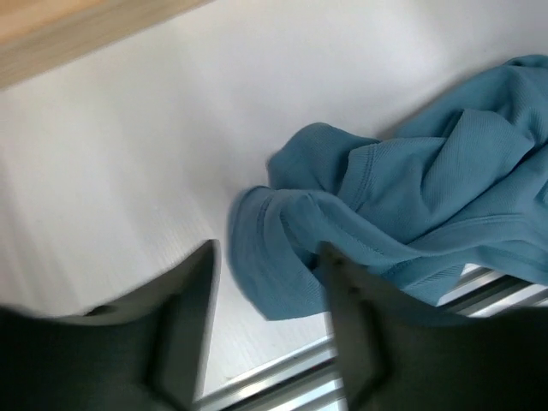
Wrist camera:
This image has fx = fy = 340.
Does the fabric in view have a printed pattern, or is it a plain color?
Plain color, no print
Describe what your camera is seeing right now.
A crumpled blue-teal piece of fabric lies on a pale surface beyond your dark gripper fingers, with metallic rails at the lower right and a light wooden edge at the upper left.
how far do I still have to push forward to be even with the teal cloth at [411, 197]
Give it in metres. A rough figure will do.
0.08 metres
How far left/right must the TCP travel to sit in line with the teal cloth at [411, 197] in metres? A rough figure will do.
0.10 metres right
